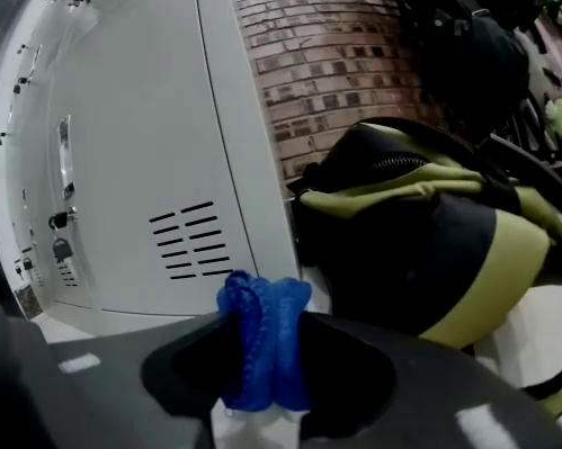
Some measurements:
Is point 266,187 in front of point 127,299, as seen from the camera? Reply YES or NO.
YES
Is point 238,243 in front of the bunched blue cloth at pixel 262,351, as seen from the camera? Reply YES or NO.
NO
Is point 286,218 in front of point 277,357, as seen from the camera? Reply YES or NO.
NO
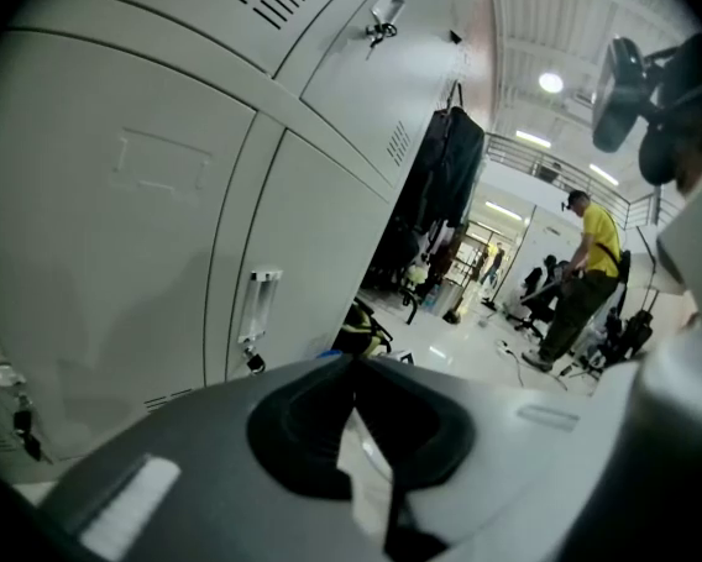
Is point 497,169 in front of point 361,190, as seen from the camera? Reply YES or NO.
NO
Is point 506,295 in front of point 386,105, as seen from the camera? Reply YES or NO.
NO
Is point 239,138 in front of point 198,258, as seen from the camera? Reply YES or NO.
YES
